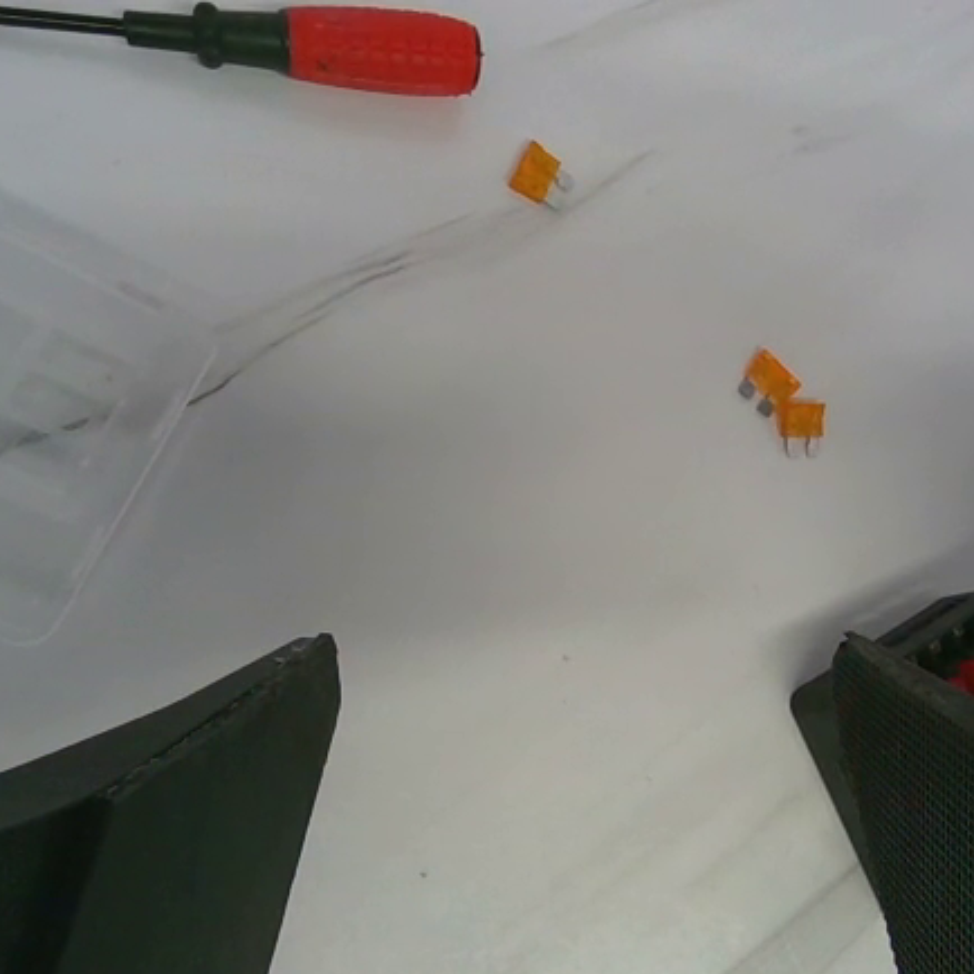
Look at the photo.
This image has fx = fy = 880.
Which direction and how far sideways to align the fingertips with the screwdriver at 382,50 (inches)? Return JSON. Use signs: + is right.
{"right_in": -2.1}
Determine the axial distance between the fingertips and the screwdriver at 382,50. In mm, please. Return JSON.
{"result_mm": 191}
